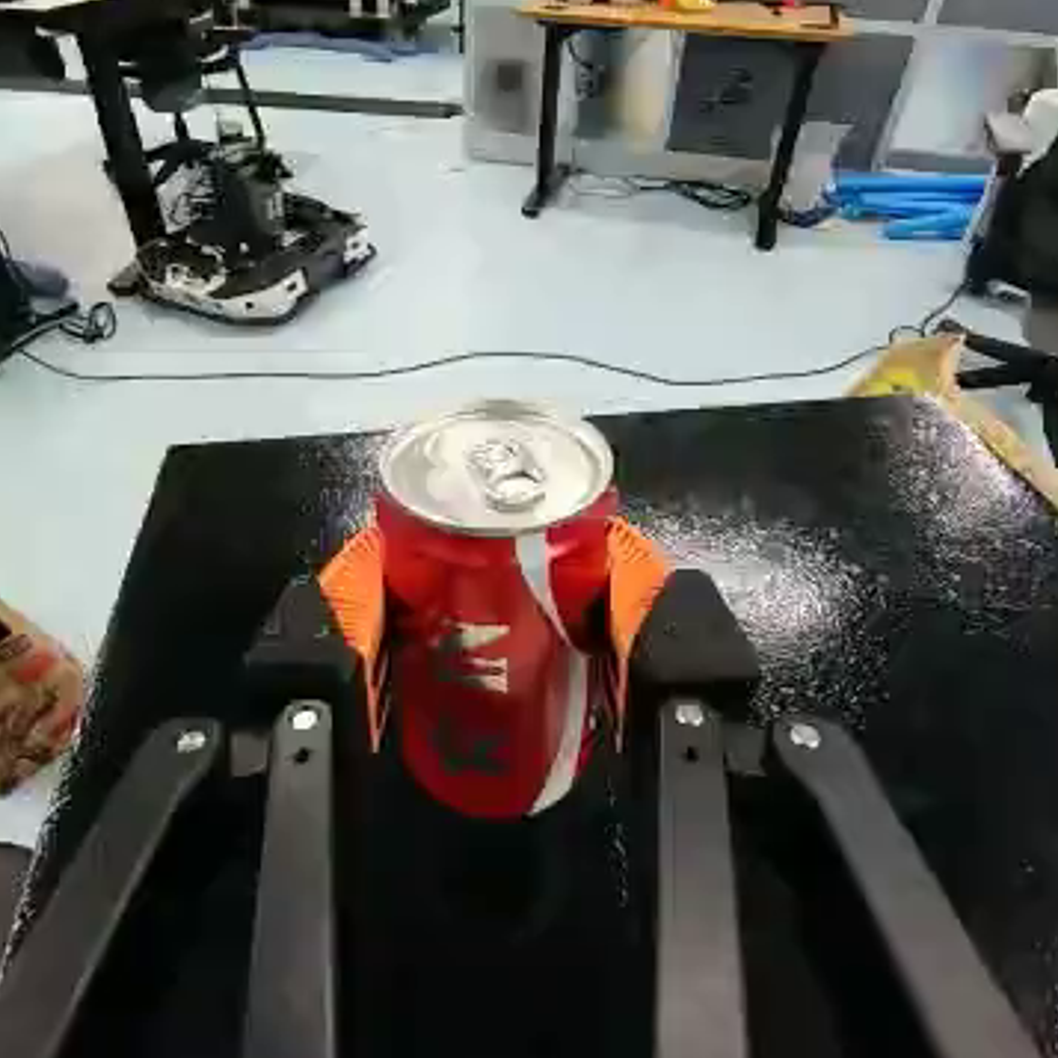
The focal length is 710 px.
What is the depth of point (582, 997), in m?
0.204
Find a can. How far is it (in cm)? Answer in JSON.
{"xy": [499, 487], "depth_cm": 16.5}
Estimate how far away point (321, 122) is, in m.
3.602
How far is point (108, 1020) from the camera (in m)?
0.090
